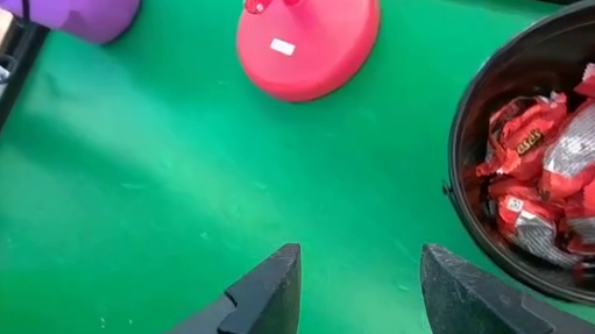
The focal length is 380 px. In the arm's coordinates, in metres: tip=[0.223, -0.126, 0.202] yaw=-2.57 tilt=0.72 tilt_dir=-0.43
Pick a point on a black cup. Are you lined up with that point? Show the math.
Black cup: pixel (593, 146)
Going straight down, the gripper lands at: (462, 282)
Error right in the image ~ 0.088 m
Error up in the image ~ 0.079 m
Image right, in the arm's axes = (cos(yaw), sin(yaw)) = (cos(-2.57), sin(-2.57)) = (-0.841, -0.541)
Image up, in the arm's axes = (-sin(yaw), cos(yaw)) = (0.541, -0.841)
Move = error right * image right + error up * image up = 0.088 * (-0.841, -0.541) + 0.079 * (0.541, -0.841) = (-0.031, -0.114) m
Goal = tip + move = (0.223, -0.126) + (-0.031, -0.114) = (0.192, -0.240) m
Distance to move = sqrt((-0.031)**2 + (-0.114)**2) = 0.118 m
Lined up (within 0.02 m)? 0.118 >= 0.02, so no
